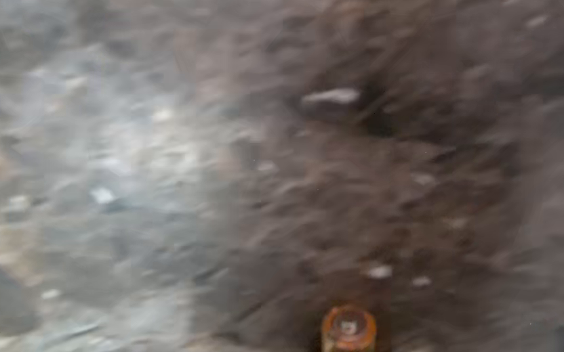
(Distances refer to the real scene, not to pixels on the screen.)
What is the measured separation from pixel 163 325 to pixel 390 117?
61 mm

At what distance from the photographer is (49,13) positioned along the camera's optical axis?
0.076 m

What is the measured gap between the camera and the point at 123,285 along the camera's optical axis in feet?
0.319

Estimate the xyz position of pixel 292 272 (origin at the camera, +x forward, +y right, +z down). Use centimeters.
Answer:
(9.1, 0.3, 1.7)

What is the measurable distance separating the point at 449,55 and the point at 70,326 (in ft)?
0.294

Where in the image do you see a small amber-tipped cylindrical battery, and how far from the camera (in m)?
[349, 338], 0.088 m

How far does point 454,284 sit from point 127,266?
6.3cm

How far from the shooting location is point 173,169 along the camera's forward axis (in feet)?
0.278

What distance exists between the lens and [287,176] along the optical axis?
3.24 inches

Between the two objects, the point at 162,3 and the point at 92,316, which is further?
the point at 92,316

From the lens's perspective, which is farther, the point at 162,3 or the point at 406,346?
the point at 406,346

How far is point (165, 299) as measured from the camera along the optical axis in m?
0.097

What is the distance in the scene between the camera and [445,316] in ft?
0.298

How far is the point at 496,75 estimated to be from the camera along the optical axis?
6.9 centimetres

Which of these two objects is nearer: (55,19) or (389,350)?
(55,19)

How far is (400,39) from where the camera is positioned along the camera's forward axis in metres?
0.069

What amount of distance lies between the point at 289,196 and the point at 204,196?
0.015m

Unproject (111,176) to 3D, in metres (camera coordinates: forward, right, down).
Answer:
(0.087, -0.030, 0.000)
